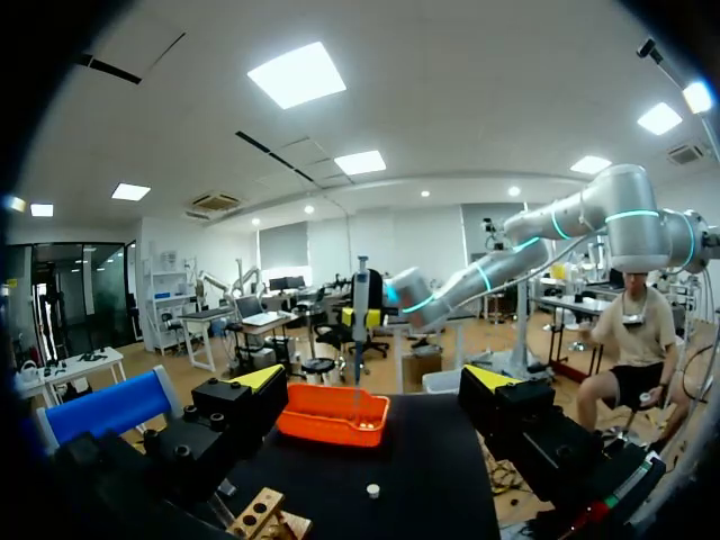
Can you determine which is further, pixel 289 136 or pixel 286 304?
pixel 286 304

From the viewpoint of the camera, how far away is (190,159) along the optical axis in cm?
189.2

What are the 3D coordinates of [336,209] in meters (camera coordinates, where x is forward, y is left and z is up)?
(4.961, 0.738, 1.543)

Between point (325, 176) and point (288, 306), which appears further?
point (288, 306)

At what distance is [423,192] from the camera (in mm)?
4176

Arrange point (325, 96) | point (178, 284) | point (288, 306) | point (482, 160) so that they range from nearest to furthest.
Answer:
1. point (325, 96)
2. point (482, 160)
3. point (178, 284)
4. point (288, 306)

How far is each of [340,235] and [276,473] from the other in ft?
17.842

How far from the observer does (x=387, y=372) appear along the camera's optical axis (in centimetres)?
255.8

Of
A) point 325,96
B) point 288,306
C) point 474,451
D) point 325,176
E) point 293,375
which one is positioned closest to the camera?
point 474,451

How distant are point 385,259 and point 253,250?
371.6 cm

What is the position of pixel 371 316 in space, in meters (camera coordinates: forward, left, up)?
(0.418, -0.001, -0.062)

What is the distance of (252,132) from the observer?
1.826m

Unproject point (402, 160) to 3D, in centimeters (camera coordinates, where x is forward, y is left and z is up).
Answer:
(299.3, -42.9, 167.8)

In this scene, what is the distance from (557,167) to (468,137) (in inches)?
72.10

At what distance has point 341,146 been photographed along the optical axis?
248.4 centimetres

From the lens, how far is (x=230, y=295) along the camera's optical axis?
2.502 meters

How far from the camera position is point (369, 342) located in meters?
3.191

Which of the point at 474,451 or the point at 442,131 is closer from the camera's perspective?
the point at 474,451

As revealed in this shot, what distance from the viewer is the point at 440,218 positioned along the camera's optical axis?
5071mm

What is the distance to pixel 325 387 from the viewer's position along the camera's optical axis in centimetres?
61.1

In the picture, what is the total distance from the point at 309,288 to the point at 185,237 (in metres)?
3.234

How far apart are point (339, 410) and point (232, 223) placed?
17.762 feet

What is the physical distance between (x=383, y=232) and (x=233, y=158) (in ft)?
11.989
